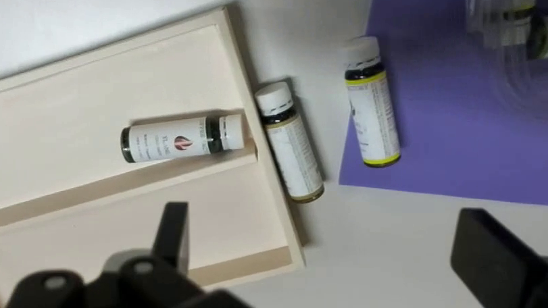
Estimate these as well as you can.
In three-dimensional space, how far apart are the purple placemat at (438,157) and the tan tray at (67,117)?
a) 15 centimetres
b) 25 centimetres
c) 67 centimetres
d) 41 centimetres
b
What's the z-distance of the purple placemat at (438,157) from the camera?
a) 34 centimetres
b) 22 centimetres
a
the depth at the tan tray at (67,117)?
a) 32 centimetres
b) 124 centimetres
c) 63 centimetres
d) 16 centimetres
a
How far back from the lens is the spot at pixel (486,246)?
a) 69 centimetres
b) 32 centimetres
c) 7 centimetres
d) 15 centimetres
d
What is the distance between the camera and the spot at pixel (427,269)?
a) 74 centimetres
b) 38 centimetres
b
